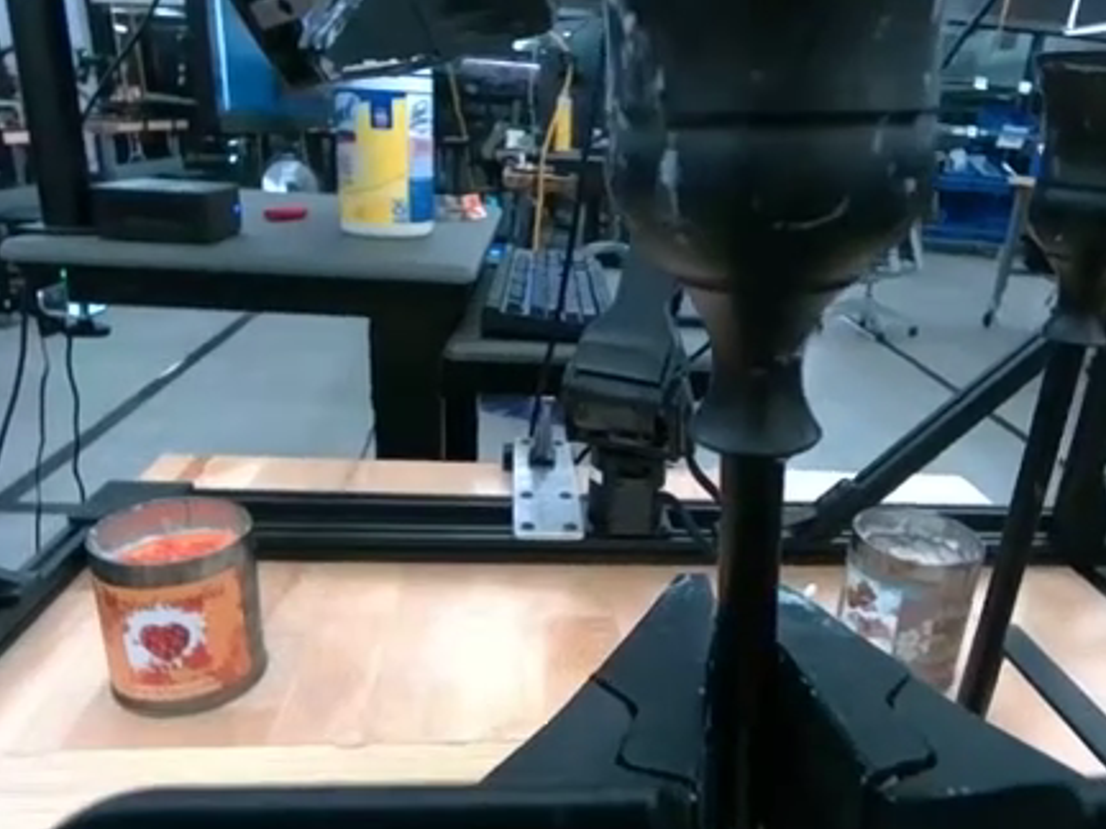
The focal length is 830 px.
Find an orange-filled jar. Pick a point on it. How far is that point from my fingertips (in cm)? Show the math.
Where the fingertips would meet: pixel (713, 601), depth ≈ 11.0 cm
Orange-filled jar: pixel (172, 553), depth ≈ 40.2 cm
Forward = object depth - fingertip depth = 40.2 - 11.0 = 29.2 cm
Right of the fingertips ≈ -23.6 cm
Down from the fingertips ≈ 2.8 cm
Distance = √(forward² + right² + down²) = √(29.2² + (-23.6)² + 2.8²) = 37.6 cm
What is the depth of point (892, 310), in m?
5.233
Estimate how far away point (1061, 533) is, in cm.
66.3
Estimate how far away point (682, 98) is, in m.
0.069
